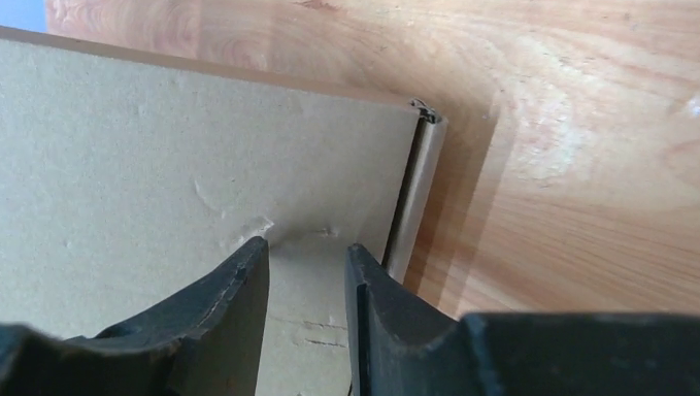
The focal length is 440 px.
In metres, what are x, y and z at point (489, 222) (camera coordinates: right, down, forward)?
(0.045, 0.008, 0.147)

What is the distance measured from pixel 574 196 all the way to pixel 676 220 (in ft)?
0.078

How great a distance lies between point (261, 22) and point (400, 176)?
0.417 feet

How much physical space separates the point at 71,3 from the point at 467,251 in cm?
53.4

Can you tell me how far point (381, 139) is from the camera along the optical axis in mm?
144

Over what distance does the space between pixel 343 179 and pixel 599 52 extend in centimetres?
8.0

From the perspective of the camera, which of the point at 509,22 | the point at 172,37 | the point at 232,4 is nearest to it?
the point at 509,22

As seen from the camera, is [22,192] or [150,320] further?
[22,192]

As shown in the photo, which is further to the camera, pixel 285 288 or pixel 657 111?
pixel 285 288

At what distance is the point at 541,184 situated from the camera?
13.4cm

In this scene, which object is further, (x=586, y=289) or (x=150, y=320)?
(x=586, y=289)

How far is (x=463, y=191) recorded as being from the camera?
15.3cm

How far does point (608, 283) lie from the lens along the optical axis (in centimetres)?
12.4

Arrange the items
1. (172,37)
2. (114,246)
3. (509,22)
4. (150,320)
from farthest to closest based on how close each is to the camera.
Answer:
1. (172,37)
2. (114,246)
3. (509,22)
4. (150,320)

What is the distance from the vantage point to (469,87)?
145mm

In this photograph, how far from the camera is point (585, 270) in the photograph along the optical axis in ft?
0.421

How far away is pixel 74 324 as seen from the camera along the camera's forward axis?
0.530ft

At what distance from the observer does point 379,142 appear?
14.4 cm

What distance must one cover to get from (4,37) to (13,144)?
0.033 meters

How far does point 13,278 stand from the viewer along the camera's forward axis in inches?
6.11

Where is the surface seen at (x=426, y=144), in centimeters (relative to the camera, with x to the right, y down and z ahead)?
(2.5, -1.7, 14.6)

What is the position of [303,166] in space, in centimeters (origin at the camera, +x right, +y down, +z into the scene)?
(-1.5, -1.0, 14.6)

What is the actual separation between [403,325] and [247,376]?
0.057 m
